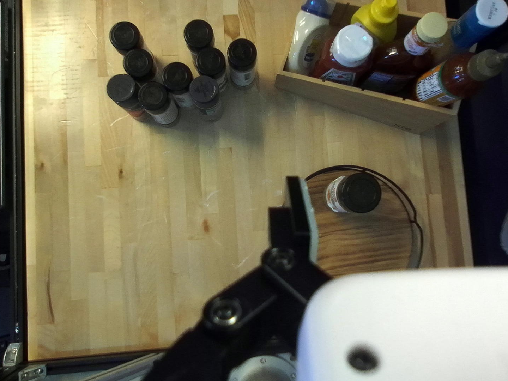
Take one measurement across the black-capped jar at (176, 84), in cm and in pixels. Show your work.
True size ≈ 3.8 cm
Opposite edges: (164, 85), (189, 84)
Apparent size = √((189 − 164)² + (85 − 84)²) = 25 px
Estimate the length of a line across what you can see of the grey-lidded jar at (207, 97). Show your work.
True size ≈ 3.8 cm
Opposite edges: (193, 100), (219, 95)
Apparent size = √((219 − 193)² + (100 − 95)²) = 26 px
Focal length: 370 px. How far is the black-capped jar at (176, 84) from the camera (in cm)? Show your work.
Distance = focal length × true size / apparent size = 370 × 3.8 / 25 = 56.2 cm
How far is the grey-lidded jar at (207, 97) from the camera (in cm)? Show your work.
Distance = focal length × true size / apparent size = 370 × 3.8 / 26 = 54.1 cm
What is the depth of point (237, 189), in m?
0.644
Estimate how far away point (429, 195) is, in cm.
65.4
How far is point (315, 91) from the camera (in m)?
0.621
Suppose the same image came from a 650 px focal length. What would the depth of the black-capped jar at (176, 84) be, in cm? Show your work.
Distance = focal length × true size / apparent size = 650 × 3.8 / 25 = 98.8 cm
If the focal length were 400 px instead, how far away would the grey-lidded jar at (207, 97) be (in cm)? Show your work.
Distance = focal length × true size / apparent size = 400 × 3.8 / 26 = 58.5 cm
